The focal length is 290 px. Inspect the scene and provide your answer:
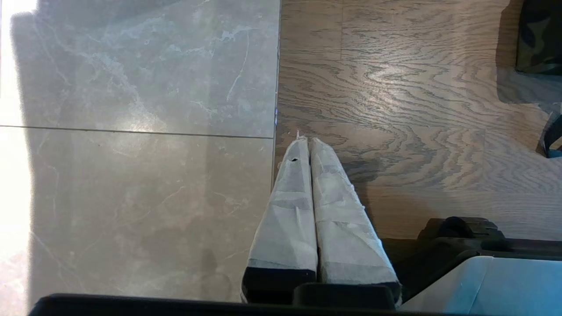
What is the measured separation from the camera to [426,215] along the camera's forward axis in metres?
0.591

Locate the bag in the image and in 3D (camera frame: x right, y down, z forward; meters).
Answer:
[537,39], at (0.467, -0.226, 0.515)

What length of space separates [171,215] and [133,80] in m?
0.304

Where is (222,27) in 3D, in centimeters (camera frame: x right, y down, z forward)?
(-12.7, -28.5, 59.1)

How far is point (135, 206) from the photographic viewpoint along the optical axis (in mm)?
611

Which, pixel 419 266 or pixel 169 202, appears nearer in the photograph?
pixel 419 266

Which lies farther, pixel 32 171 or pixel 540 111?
pixel 32 171

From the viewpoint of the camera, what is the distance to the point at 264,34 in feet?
1.933

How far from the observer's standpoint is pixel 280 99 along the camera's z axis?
1.944 feet

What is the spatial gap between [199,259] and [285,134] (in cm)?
32.8

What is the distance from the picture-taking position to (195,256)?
609 mm

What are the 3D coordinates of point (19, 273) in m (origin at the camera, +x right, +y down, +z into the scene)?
(-0.597, 0.251, 0.633)

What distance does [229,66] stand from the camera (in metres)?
0.593

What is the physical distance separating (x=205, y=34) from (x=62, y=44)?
31.7cm

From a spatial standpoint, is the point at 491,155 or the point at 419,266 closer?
the point at 419,266

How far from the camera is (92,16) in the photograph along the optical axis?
23.64 inches

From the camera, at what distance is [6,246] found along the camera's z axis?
0.632m

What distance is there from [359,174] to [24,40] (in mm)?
784
